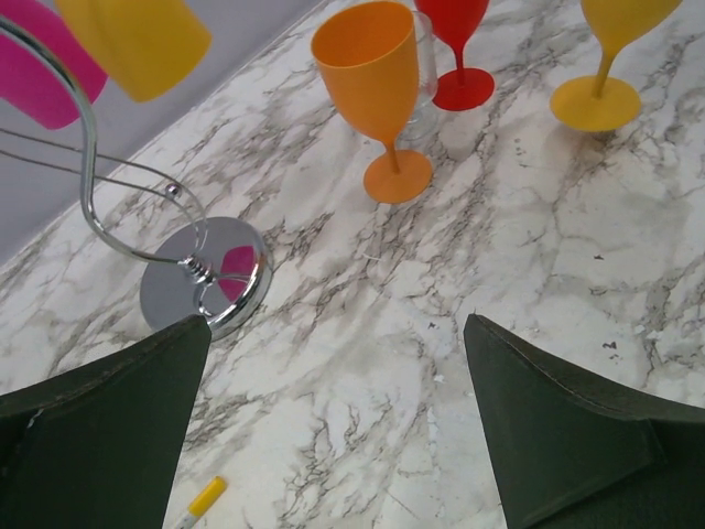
The left-right offset of the marker at <216, 487> with respect to the end effector is 0.106 metres left.
Along the gripper's pointing direction, the marker at <216, 487> lies ahead of the fingertips by 0.006 metres.
